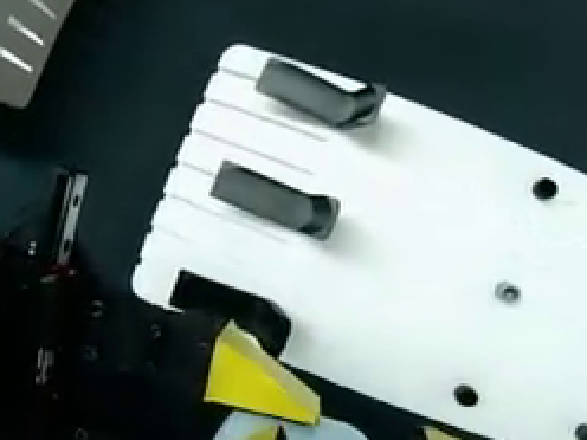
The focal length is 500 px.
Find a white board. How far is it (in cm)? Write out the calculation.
Pixel: (403, 313)
Opposite edges: (355, 389), (465, 127)
Span in pixels = √((465 − 355)² + (389 − 127)²) = 284 px
Real span ≈ 15.7 cm
Depth = focal length × real span ÷ span in pixels = 500 × 15.7 ÷ 284 = 27.6 cm
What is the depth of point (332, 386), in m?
0.272
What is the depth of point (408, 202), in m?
0.267
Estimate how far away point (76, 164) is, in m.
0.286
